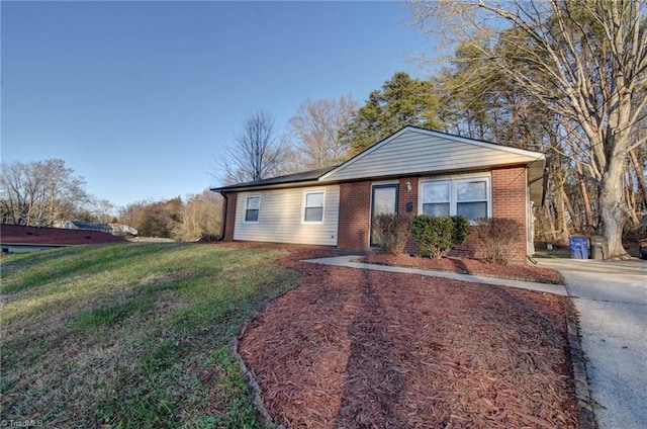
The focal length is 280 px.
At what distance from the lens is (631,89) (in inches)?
375

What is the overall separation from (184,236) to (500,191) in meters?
19.5

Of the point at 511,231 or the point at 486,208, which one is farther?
the point at 486,208

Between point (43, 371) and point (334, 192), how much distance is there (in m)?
8.57

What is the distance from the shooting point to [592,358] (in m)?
2.21

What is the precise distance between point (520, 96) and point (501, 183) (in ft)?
37.7

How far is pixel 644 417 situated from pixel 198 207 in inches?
886

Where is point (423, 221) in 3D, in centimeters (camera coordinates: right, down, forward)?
(222, 15, 634)

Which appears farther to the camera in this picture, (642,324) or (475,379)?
(642,324)

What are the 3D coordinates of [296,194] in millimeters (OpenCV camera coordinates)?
(-1057, -778, 11211)

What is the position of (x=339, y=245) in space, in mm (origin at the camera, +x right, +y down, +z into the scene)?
(535, 1052, 9695)

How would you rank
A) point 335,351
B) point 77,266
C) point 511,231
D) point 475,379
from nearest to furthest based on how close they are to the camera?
point 475,379
point 335,351
point 511,231
point 77,266

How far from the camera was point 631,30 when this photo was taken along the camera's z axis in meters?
9.61

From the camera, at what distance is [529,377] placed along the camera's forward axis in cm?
187

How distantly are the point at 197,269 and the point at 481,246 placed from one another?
5.85 m

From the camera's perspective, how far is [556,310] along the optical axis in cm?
314

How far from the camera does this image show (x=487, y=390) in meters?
1.73

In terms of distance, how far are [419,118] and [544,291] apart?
69.2ft

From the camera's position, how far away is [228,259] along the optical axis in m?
6.56

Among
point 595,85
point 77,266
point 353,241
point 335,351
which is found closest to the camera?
point 335,351

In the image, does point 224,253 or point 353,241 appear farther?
point 353,241

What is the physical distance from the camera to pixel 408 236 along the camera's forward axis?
24.8 ft

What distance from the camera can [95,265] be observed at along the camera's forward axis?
689cm
